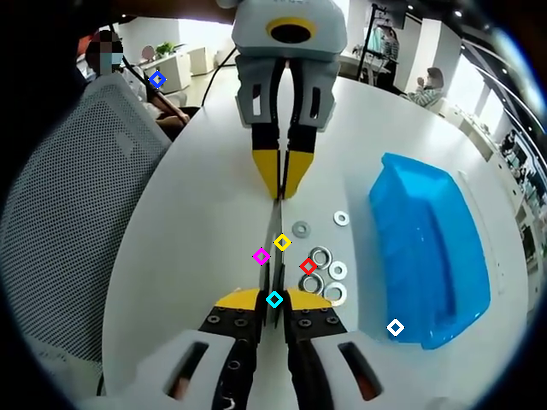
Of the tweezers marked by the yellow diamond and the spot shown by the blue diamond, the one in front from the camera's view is the tweezers marked by the yellow diamond.
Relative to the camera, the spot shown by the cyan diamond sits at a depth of 4.7 inches.
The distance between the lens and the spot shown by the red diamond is 5.3 inches.
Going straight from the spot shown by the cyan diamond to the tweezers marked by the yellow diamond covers 1.9 inches.
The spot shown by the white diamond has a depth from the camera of 3.6 inches.
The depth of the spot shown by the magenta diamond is 5.4 inches.
